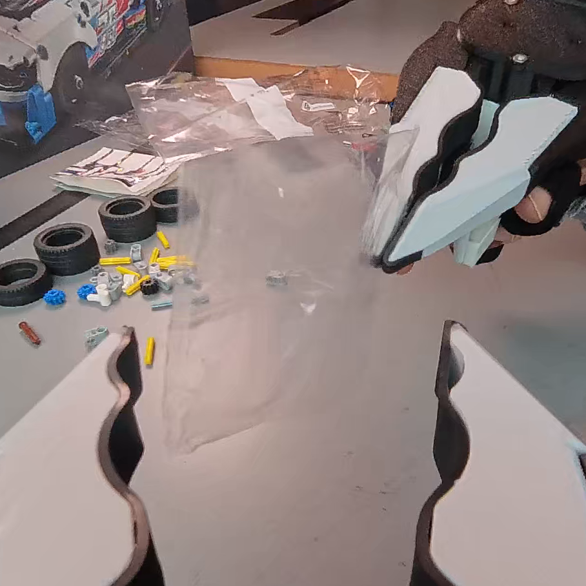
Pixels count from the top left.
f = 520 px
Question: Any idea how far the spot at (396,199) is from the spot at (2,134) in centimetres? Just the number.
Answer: 49.0

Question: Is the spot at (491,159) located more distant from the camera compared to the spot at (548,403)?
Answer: no

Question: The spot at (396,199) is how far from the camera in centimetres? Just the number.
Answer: 20.6

